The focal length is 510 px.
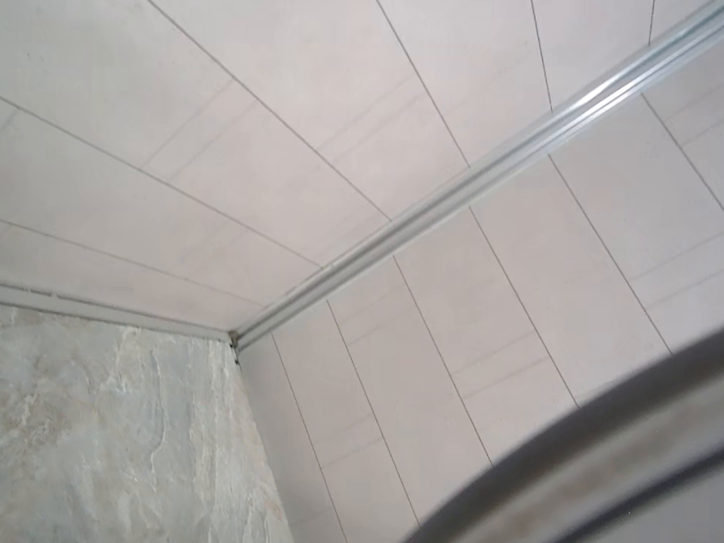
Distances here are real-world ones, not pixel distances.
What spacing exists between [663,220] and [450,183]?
10.63 inches

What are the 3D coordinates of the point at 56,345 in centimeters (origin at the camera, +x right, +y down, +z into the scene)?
(-34.6, 7.8, 52.7)

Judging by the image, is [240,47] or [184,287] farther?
[184,287]

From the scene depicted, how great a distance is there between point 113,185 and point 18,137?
10.1 cm

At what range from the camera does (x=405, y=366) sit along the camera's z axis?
783mm

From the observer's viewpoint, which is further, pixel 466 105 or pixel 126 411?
pixel 466 105

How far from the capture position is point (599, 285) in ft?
2.305

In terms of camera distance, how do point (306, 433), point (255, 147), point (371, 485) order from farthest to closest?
point (306, 433) > point (371, 485) > point (255, 147)

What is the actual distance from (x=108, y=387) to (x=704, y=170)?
0.757 m

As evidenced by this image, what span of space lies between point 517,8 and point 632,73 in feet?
0.827

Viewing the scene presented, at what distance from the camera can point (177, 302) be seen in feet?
2.417

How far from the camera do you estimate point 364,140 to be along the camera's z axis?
2.030 feet

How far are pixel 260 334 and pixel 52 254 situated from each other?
1.342 ft

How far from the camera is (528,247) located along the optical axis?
0.747 m

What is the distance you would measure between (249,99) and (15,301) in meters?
0.326

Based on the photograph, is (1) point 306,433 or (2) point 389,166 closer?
(2) point 389,166

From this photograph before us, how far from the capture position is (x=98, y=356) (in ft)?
1.870

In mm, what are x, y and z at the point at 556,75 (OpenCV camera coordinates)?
(229, -217, 685)

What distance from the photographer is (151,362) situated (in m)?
0.646

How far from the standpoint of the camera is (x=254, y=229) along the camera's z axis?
0.669 metres

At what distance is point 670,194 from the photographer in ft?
2.276

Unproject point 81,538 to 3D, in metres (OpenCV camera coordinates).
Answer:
(-0.271, 0.240, 0.434)

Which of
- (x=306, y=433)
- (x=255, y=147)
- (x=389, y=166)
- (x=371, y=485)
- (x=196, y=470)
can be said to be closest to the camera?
(x=255, y=147)
